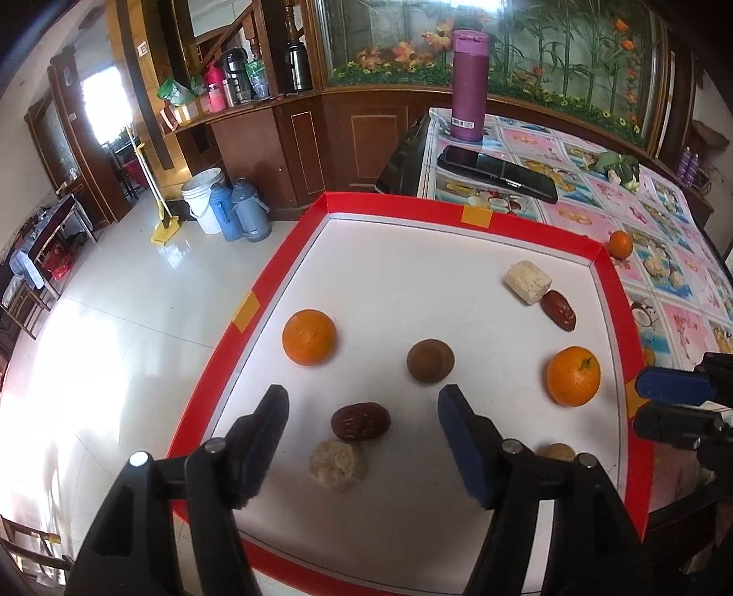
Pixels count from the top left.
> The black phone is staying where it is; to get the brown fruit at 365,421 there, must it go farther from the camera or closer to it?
farther
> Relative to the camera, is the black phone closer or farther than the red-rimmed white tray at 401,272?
farther
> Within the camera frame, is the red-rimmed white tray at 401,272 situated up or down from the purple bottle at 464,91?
down
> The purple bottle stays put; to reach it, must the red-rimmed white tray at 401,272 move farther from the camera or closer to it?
farther
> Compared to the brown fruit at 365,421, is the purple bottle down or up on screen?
up
